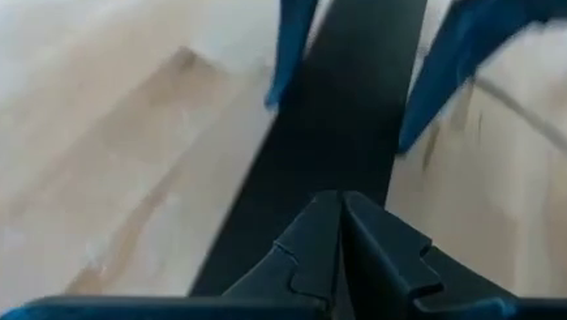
Operator: How far is point column 262, row 137 from where the picture was taken?
Robot: about 9.4 in
Operator: How far is point column 17, row 171 from where the picture was taken?
Robot: about 7.5 in
Operator: How far is point column 464, row 29 from where the picture was taken?
Robot: about 6.0 in
